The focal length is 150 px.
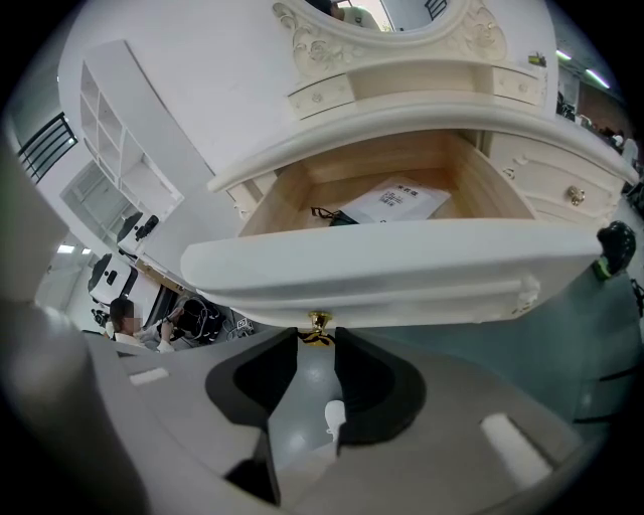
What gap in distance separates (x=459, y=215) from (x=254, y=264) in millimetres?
248

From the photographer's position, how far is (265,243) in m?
0.103

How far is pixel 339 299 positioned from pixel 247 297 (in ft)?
0.226

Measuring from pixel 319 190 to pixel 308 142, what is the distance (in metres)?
0.150

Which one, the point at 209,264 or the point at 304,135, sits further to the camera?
the point at 304,135

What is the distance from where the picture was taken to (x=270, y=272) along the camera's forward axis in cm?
9.3

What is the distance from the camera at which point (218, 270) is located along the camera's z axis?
0.110 metres

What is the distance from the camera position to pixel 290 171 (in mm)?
272

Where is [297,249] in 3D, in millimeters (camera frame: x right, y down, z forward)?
(-14, -3, 92)

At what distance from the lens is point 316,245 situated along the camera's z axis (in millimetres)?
87

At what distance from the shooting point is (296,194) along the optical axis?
29.4 cm

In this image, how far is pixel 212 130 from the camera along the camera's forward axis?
51.8 cm

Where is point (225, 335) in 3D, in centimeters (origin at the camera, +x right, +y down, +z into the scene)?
(-65.3, 56.0, 88.2)

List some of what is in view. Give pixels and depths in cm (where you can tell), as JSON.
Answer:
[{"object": "drawer", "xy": [403, 265]}, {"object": "printed sheet", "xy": [397, 198], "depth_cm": 20.7}, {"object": "small brass knob", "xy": [318, 323], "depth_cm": 11.3}, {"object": "black cord", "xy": [327, 215]}]

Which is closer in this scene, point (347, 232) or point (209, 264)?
point (347, 232)

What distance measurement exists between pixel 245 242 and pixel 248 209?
0.835ft

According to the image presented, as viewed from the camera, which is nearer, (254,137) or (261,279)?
(261,279)

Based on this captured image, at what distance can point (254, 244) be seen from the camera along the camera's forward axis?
0.106 metres
